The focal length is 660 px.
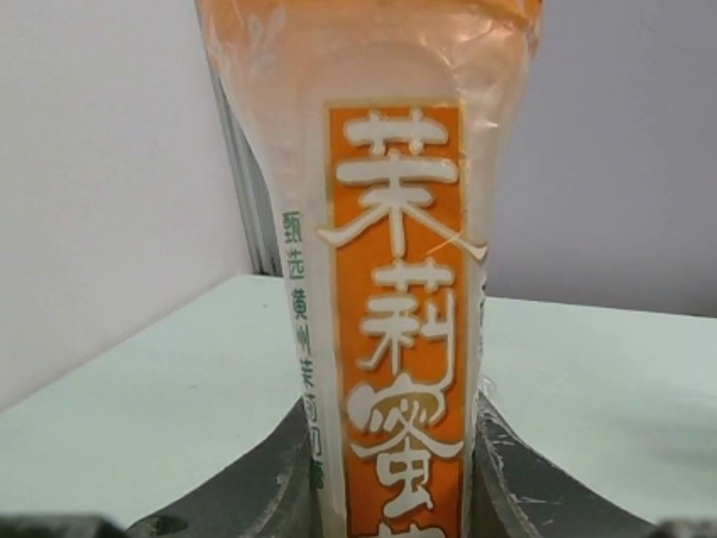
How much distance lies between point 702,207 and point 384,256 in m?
0.746

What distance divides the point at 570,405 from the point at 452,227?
533 millimetres

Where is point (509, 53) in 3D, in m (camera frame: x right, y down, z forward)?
(0.023, -0.033, 0.103)

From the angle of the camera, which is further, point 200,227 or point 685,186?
point 200,227

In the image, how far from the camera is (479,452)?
100 millimetres

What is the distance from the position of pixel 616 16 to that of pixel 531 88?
0.390ft

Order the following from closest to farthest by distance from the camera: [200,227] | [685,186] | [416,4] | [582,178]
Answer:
[416,4]
[685,186]
[582,178]
[200,227]

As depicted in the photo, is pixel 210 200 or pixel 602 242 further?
pixel 210 200

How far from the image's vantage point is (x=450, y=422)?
0.105 m

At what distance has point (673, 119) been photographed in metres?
0.718

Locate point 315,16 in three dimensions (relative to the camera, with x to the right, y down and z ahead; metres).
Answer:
(-0.006, -0.036, 0.099)

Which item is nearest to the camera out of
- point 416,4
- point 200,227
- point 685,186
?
point 416,4

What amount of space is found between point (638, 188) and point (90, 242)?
2.138 ft

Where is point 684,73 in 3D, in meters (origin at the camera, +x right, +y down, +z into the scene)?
(0.349, -0.209, 0.698)

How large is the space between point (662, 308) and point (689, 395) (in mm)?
244

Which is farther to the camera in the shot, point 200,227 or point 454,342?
point 200,227

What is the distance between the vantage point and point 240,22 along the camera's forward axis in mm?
103

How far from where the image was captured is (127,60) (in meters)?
0.847

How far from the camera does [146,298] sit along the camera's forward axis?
89.2cm

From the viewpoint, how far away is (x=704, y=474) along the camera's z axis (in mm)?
473

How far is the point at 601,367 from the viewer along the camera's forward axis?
0.637m

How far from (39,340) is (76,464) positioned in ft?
0.691

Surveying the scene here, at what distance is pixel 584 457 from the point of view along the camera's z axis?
0.512 metres
